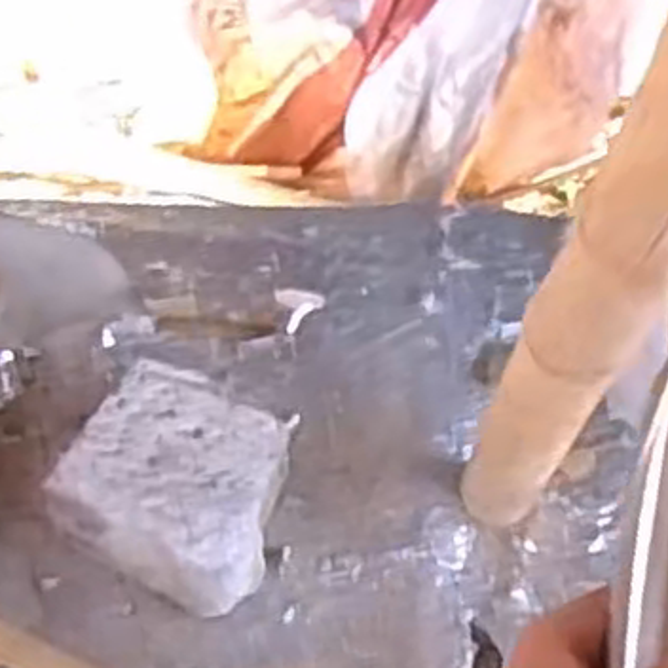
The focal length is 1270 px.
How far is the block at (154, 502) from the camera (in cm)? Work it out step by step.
Edge pixels: (56, 461), (262, 580)
Real span ≈ 14.9 cm
Span in the image = √((262 − 56)² + (580 − 461)²) = 238 px
Distance = focal length × real span ÷ span in the image = 1270 × 14.9 ÷ 238 = 79.5 cm
